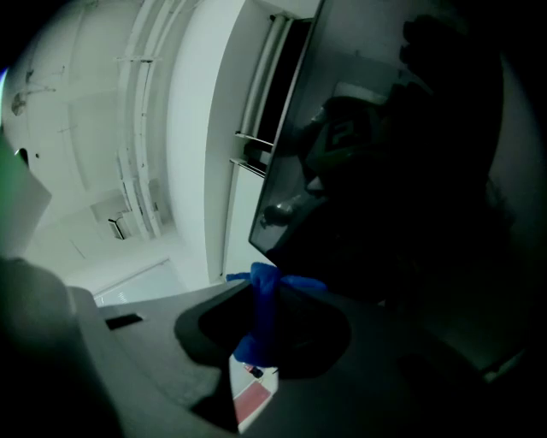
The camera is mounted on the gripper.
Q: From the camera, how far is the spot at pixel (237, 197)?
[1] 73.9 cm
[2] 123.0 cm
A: [1] 73.9 cm
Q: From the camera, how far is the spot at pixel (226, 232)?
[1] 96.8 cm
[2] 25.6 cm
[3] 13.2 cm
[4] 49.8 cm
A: [1] 96.8 cm
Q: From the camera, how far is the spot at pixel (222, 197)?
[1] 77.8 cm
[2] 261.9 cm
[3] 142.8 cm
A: [1] 77.8 cm
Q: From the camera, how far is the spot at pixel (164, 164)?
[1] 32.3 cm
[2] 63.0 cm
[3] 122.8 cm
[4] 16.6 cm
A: [3] 122.8 cm
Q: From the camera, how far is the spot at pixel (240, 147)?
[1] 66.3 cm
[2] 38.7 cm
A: [1] 66.3 cm
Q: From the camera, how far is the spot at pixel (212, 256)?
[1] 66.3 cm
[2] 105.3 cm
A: [2] 105.3 cm
